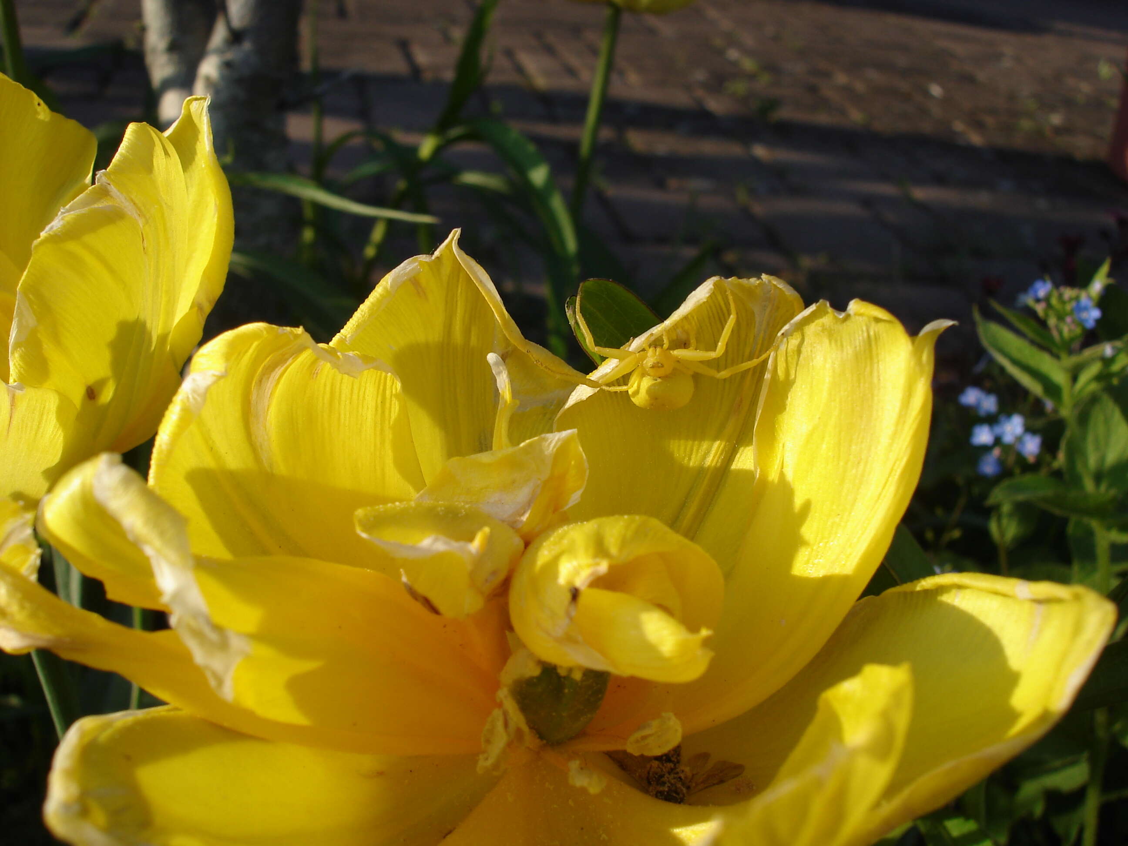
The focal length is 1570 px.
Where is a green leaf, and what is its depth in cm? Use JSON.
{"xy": [322, 196], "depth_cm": 37.1}
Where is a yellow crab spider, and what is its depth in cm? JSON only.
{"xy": [663, 367], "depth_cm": 20.4}
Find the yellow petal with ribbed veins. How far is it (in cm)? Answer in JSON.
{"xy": [814, 496], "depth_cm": 20.1}
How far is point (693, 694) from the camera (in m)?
0.201
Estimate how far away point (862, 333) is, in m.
0.197
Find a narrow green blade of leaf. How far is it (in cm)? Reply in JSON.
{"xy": [545, 213], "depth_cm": 42.2}
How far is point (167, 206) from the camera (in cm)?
20.7
